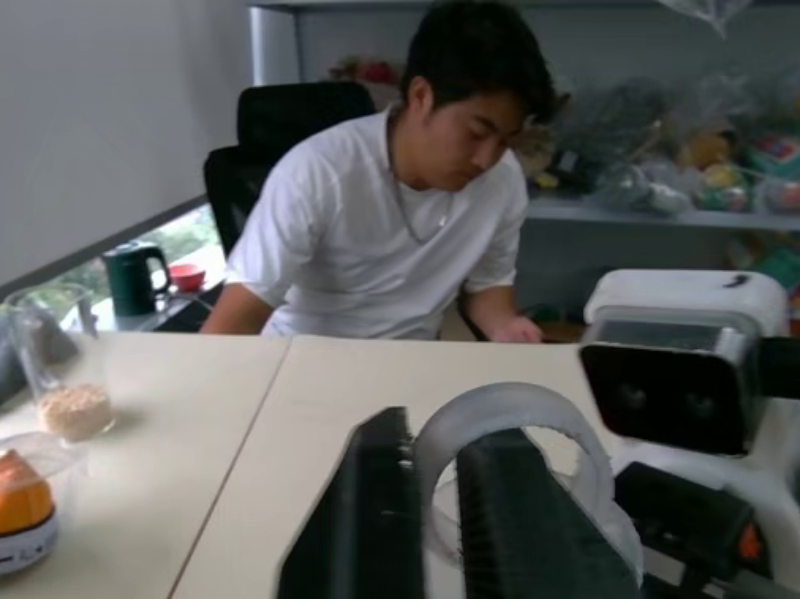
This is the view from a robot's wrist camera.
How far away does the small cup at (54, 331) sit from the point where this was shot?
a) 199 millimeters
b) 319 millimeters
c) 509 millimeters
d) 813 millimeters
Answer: c)
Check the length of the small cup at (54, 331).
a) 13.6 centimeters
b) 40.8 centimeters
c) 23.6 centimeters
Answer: a)
